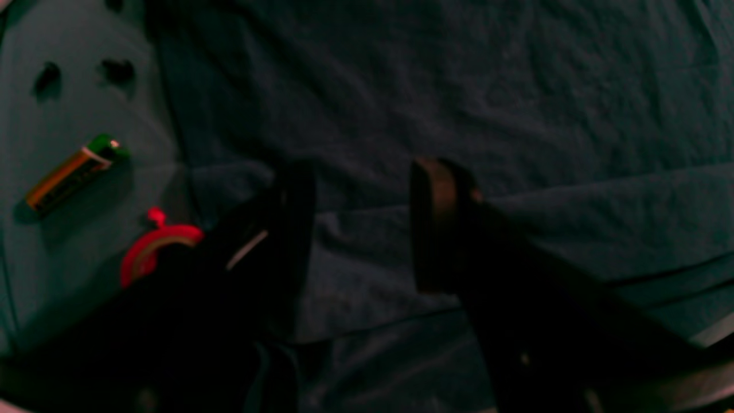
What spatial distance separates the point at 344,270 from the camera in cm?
17.4

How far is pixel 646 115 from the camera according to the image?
0.20 m

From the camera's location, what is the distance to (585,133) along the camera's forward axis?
0.19 m

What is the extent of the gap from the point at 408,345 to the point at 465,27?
0.19 m

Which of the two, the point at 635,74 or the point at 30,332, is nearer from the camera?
the point at 30,332

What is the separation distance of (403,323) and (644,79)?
0.22 metres

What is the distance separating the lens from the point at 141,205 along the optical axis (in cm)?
16.5

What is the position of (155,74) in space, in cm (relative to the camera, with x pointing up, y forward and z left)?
(7.4, 16.8, 11.9)

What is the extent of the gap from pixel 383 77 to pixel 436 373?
0.563 feet

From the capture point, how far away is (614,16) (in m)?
0.20

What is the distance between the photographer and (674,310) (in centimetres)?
19.3

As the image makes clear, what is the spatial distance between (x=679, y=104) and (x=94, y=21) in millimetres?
354

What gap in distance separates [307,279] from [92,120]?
143mm

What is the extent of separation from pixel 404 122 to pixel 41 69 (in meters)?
0.20

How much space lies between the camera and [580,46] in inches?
7.60

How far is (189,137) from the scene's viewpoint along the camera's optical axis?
169mm

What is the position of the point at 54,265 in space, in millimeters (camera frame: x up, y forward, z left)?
(-29, 160, 167)

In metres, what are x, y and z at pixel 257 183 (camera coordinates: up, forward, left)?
(0.014, 0.171, 0.064)

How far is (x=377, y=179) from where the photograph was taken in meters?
0.18
